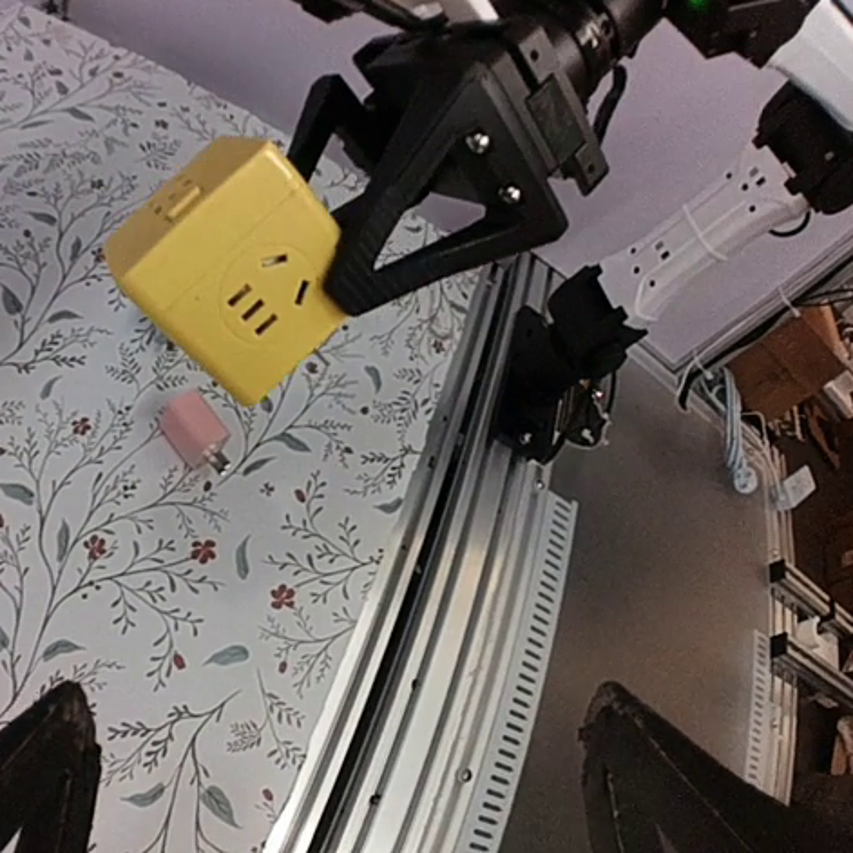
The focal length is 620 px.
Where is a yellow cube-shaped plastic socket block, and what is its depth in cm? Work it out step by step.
Pixel: (223, 259)
Opposite edges: (170, 336), (312, 194)
Size in the image = √((312 - 170)² + (336 - 194)²) = 201 px
Real size ≈ 5.7 cm
Depth = focal length × real size / size in the image = 620 × 5.7 / 201 = 17.6 cm
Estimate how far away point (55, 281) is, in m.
0.456
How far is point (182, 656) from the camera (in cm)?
36.5
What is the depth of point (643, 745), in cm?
7.2
